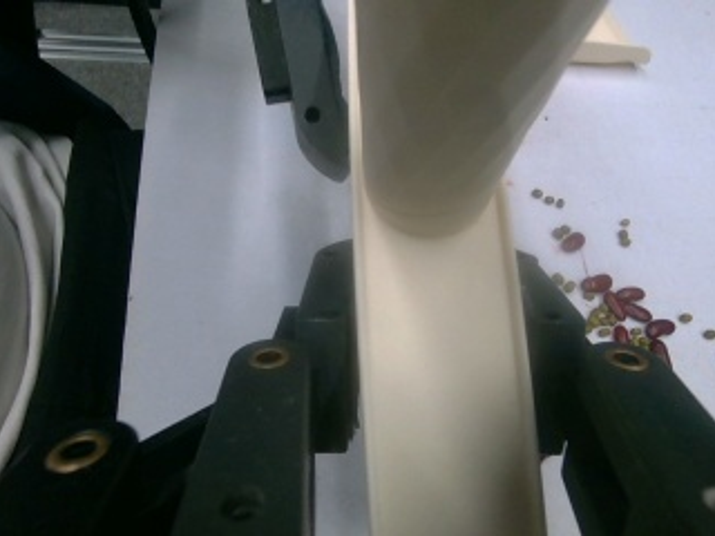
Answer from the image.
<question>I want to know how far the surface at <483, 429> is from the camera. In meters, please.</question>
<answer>0.073</answer>
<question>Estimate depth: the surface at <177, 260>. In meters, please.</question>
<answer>0.209</answer>
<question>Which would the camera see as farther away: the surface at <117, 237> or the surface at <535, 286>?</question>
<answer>surface at <117, 237></answer>
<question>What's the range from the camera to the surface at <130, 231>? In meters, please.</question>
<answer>0.255</answer>
